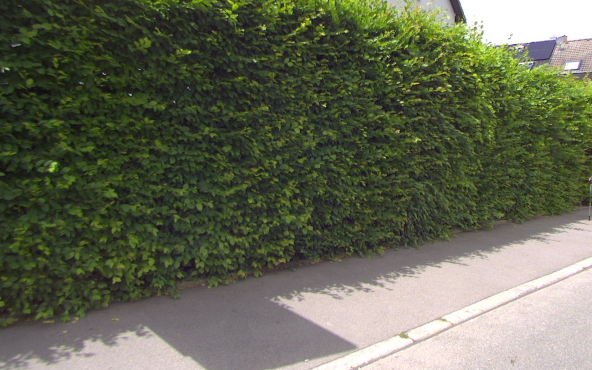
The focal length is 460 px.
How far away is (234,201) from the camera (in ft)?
15.9

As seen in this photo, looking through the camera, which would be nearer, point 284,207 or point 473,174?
point 284,207

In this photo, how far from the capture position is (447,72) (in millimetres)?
6241

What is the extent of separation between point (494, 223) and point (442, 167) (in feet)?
6.45

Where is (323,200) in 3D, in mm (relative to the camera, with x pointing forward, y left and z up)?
(5634, -341, -181)

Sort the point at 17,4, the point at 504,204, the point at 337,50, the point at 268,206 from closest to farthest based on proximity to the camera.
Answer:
the point at 17,4, the point at 268,206, the point at 337,50, the point at 504,204

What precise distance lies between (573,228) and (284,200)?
6413 mm

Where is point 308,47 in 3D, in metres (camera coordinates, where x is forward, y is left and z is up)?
(5.07, -0.14, 1.48)

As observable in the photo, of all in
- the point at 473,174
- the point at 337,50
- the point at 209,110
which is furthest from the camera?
the point at 473,174

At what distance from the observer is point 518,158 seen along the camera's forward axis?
8.80 m

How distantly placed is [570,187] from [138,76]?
10.6 m

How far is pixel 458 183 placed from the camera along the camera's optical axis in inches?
290

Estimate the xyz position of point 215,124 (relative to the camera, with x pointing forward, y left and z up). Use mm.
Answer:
(4636, 806, 586)

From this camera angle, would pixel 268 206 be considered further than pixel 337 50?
No

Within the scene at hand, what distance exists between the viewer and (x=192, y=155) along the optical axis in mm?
4465

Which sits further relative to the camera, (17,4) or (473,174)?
(473,174)

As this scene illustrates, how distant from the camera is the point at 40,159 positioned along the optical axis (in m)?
3.67

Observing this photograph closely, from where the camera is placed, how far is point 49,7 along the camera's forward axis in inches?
138

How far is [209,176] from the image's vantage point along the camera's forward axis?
15.2 ft

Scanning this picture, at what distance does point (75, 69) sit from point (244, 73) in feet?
5.06

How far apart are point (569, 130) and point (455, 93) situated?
4948mm

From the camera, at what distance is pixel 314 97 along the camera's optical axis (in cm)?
516

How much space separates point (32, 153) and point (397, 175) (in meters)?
4.24
